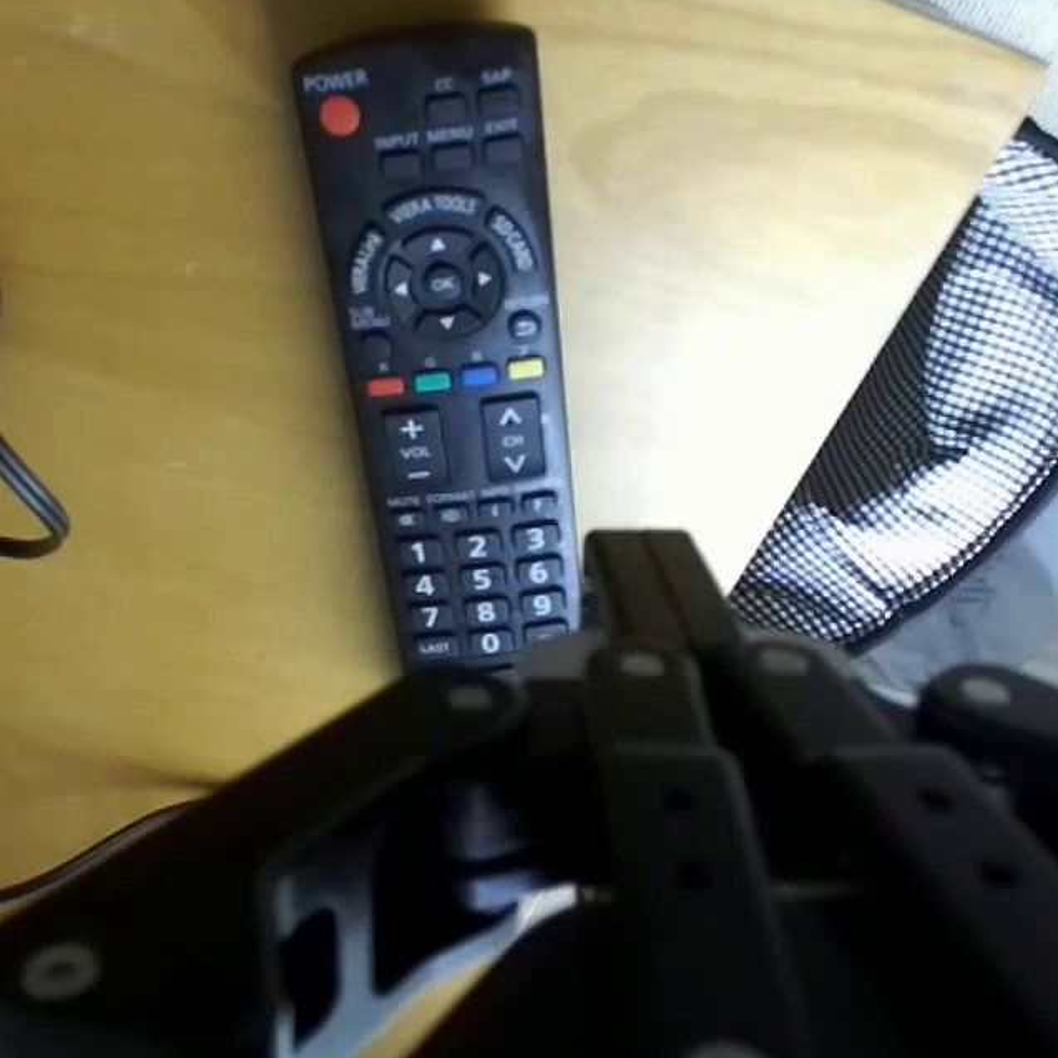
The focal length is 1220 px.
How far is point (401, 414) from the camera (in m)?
0.283
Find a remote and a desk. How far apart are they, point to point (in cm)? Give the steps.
Remote: pixel (445, 354), depth ≈ 27.6 cm
Desk: pixel (143, 311), depth ≈ 29.0 cm
Gap across the image ≈ 7.2 cm
Depth gap = 29.0 - 27.6 = 1.4 cm
Straight-line distance = √(gap across the image² + depth gap²) = √(7.2² + 1.4²) = 7.3 cm
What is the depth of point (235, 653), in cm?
34.5
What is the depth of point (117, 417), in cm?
30.5
